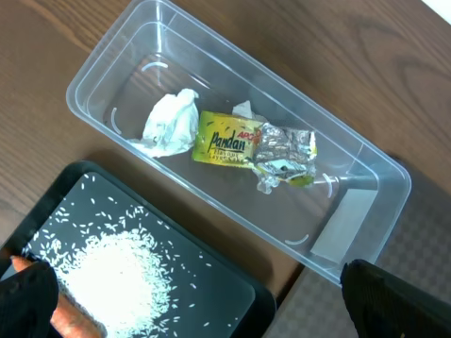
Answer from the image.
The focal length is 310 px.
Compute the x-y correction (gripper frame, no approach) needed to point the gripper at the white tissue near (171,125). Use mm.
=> 28 mm left, 30 mm down
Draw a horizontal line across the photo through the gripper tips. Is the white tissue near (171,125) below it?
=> no
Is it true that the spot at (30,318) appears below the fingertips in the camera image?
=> yes
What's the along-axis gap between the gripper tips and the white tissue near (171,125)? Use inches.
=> 9.5 in
